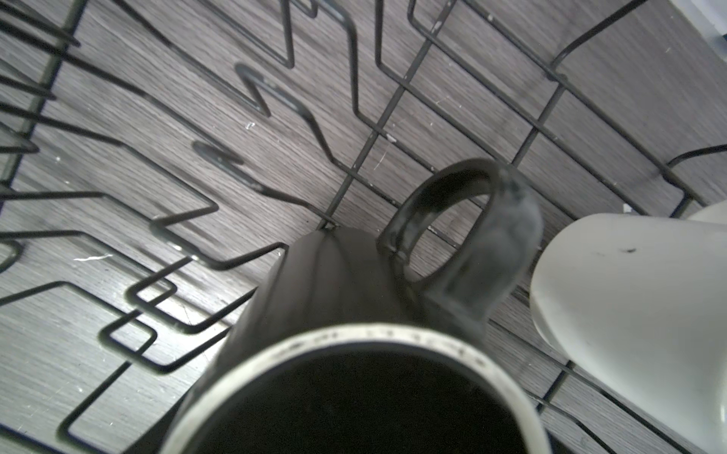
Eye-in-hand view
Sideways and up-down adjustment to point the claw at the white mug at (629, 299)?
In the plane perpendicular to the gripper's axis, the tool must move to align with the white mug at (629, 299) by 4.7 inches right and 0.6 inches up.

